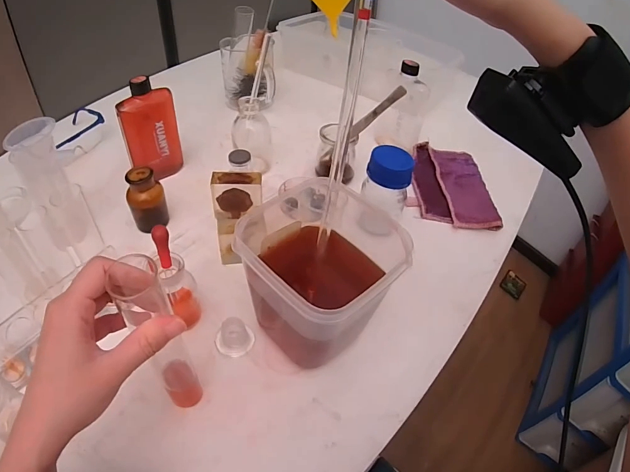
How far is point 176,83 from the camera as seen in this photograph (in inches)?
31.98

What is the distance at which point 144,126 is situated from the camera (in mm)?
448

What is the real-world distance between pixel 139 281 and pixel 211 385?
0.159m

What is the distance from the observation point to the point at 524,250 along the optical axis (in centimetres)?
160.1

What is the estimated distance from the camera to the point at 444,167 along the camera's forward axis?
1.901ft

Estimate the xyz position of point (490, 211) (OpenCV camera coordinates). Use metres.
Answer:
(0.257, -0.042, 0.523)

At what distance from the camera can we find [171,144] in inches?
19.64

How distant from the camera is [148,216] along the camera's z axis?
1.491 ft

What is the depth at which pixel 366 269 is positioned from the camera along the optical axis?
0.341 meters

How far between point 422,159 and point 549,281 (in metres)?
1.304

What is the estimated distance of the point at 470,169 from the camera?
58.7 centimetres

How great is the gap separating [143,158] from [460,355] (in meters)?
1.311

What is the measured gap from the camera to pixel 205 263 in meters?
0.420

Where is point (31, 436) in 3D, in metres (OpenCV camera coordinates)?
(-0.146, 0.104, 0.141)

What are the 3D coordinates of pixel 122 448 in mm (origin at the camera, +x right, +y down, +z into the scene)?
(-162, 185, 269)

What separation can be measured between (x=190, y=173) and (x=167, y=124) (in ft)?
0.273
